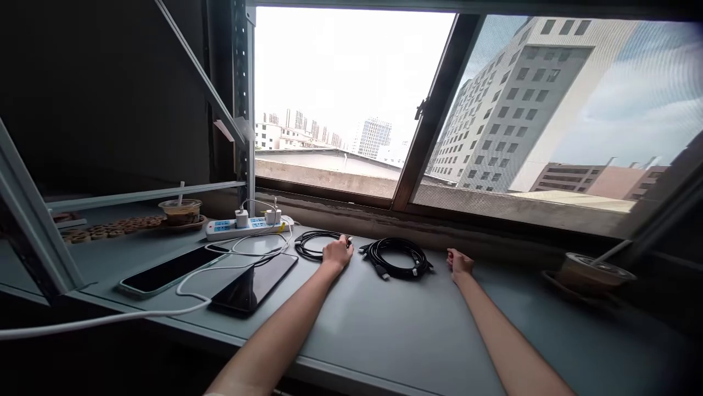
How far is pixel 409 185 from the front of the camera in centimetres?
57.0

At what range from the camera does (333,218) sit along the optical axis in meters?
0.64

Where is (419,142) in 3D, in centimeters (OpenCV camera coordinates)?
(20.5, -22.5, 52.0)

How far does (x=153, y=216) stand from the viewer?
25.01 inches

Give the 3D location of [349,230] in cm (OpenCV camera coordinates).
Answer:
(-0.4, 15.0, 61.7)

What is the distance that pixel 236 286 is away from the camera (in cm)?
31.1

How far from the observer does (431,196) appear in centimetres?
212.2

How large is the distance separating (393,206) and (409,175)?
148 millimetres

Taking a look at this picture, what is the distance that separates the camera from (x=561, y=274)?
17.09 inches

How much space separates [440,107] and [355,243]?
1.870 ft

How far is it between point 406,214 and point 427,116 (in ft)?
1.31

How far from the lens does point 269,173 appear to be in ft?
7.79

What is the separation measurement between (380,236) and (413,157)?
14.03 inches

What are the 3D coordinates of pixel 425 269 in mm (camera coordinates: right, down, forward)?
(187, 234, 434)

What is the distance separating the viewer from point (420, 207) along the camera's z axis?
60.4cm

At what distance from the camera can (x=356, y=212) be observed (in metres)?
0.62
